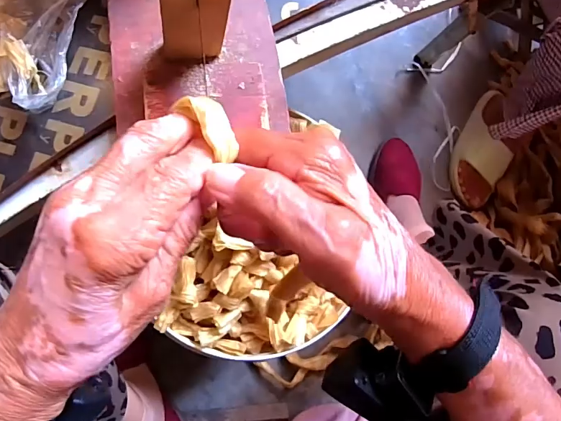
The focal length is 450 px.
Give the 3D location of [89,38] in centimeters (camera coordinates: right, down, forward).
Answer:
(-13.6, -13.6, 29.8)

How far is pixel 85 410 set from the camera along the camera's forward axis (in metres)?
0.21

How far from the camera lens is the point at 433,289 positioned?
19.4 centimetres

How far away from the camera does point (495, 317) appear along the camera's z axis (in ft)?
0.65

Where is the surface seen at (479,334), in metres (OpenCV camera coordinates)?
(0.098, 0.054, 0.191)

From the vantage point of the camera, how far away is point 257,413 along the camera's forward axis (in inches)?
24.98

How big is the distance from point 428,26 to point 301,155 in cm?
78.3

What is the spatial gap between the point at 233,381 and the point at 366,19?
55.9cm

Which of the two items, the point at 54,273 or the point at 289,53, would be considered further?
the point at 289,53

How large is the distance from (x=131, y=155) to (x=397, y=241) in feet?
0.38

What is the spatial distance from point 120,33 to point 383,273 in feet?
0.80

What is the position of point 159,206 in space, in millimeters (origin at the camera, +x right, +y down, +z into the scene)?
(-44, -2, 157)

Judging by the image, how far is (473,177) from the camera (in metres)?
0.76

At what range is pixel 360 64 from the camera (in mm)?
773

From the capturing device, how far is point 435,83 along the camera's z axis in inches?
30.17

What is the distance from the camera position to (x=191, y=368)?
2.176 feet

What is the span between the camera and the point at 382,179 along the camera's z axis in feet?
2.31

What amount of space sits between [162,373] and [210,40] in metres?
0.53

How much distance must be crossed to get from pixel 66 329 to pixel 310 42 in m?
0.29
